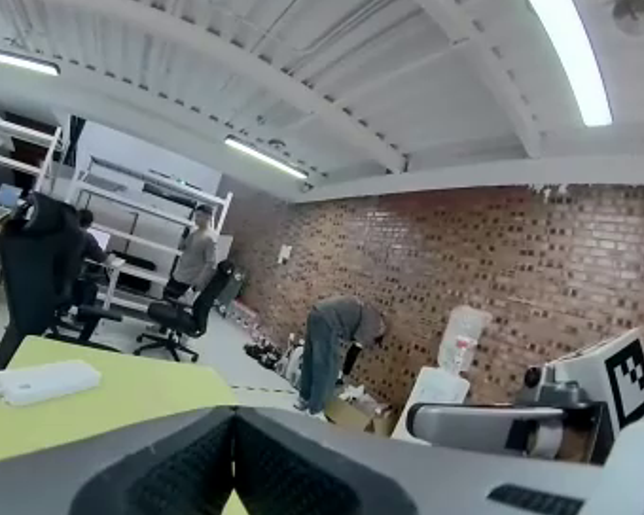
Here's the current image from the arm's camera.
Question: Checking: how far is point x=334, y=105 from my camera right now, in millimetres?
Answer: Depth: 2717 mm.

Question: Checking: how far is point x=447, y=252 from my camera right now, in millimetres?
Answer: Depth: 2689 mm.

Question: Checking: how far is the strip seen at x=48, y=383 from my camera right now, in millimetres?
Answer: Depth: 344 mm.

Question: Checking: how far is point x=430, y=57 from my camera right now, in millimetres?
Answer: Depth: 1643 mm.

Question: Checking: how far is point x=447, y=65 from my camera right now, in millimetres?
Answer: Depth: 1912 mm.

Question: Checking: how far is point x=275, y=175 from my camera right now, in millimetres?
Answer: Depth: 4565 mm.

